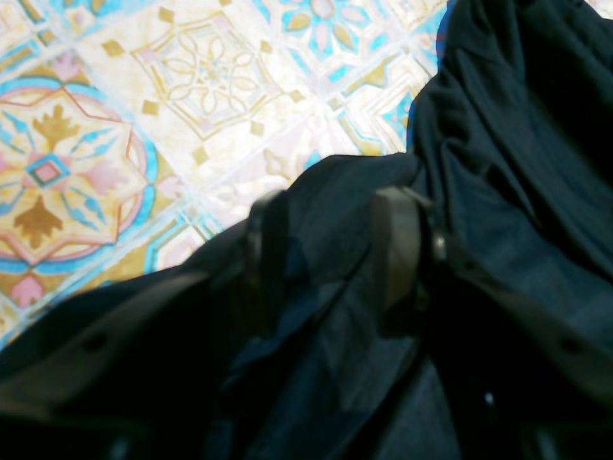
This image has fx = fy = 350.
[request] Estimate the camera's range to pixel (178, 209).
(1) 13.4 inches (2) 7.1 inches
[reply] (2)
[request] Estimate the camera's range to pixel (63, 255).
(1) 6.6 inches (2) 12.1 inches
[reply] (1)
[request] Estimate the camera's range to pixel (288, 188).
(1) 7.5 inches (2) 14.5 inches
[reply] (1)
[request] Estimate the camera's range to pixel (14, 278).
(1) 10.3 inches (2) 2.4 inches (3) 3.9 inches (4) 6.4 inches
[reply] (4)
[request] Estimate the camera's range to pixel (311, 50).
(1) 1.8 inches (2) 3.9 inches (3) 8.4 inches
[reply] (3)
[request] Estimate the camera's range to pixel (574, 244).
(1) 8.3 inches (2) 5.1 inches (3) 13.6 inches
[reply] (1)
